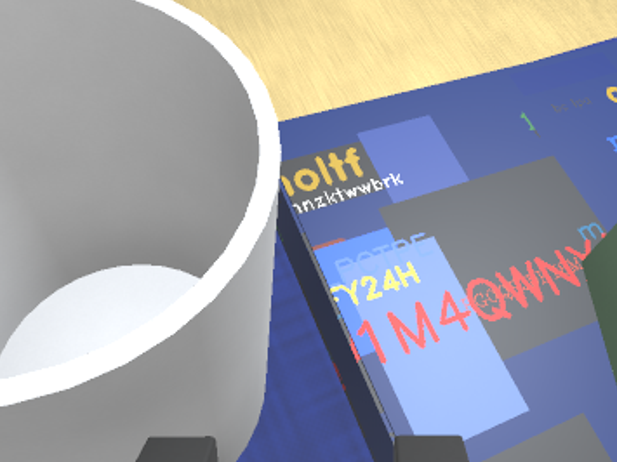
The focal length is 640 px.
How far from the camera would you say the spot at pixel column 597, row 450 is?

~15.0 centimetres

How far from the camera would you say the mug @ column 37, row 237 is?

~16.3 centimetres

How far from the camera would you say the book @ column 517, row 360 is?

~16.1 centimetres

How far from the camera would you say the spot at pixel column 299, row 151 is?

~18.9 centimetres

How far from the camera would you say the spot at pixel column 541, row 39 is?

~26.2 centimetres

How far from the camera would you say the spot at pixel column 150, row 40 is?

~11.4 centimetres

